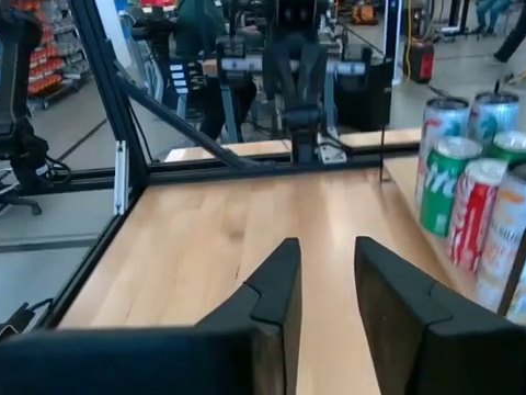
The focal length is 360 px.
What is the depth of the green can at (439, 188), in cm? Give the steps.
True size ≈ 12.4 cm
Endpoints: (424, 226), (461, 137)
Apparent size = sqrt((461 - 424)^2 + (226 - 137)^2) = 96 px
Depth = focal length * true size / apparent size = 360 * 12.4 / 96 = 46.5 cm
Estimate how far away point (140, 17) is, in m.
1.911
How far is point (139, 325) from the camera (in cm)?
45.3
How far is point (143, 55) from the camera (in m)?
2.142
